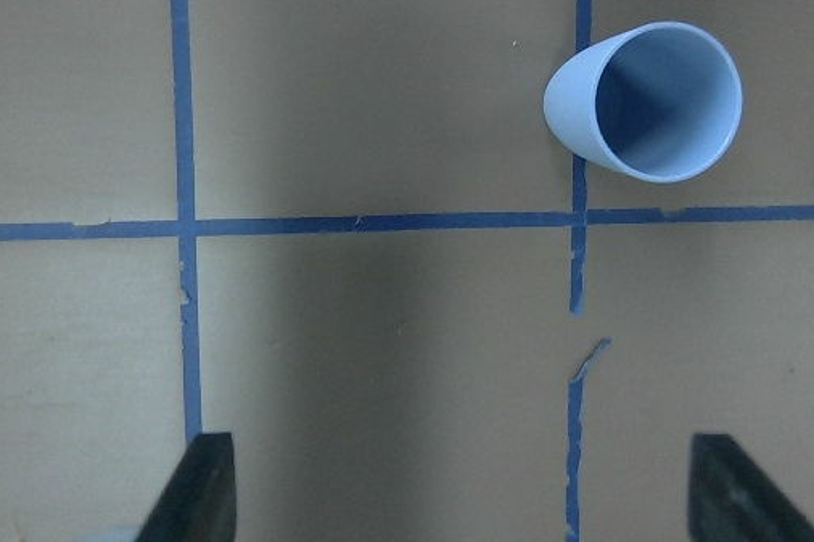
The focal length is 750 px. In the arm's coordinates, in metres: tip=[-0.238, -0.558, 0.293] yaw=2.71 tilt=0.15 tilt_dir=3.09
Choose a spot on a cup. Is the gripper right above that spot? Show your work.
Cup: at (645, 102)
Spot straight below the gripper: (354, 252)
Offset right in the image ≈ 0.175 m
Offset up in the image ≈ 0.087 m
Image right, in the arm's axes = (cos(yaw), sin(yaw)) = (cos(2.71), sin(2.71)) = (-0.908, 0.418)
Image up, in the arm's axes = (-sin(yaw), cos(yaw)) = (-0.418, -0.908)
Move = offset right × image right + offset up × image up = 0.175 × (-0.908, 0.418) + 0.087 × (-0.418, -0.908) = (-0.195, -0.006) m
Target = tip + move = (-0.238, -0.558) + (-0.195, -0.006) = (-0.433, -0.564) m
Distance to move = √((-0.195)² + (-0.006)²) = 0.195 m
Lined up (within 0.02 m)? 0.195 ≥ 0.02, so no
